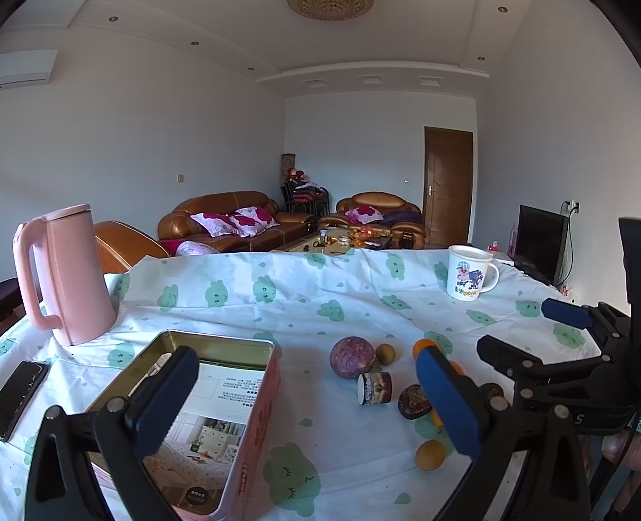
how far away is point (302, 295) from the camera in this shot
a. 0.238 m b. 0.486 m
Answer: b
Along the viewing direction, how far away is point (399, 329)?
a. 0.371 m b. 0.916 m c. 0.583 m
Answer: a
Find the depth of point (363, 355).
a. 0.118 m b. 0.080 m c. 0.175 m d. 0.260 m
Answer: d
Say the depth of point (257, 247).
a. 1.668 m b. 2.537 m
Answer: b
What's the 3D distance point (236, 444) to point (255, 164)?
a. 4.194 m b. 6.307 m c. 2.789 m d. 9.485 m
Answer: a
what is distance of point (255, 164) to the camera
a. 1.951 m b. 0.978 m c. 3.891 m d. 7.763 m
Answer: c
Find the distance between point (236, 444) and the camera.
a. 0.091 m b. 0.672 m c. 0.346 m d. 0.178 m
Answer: d
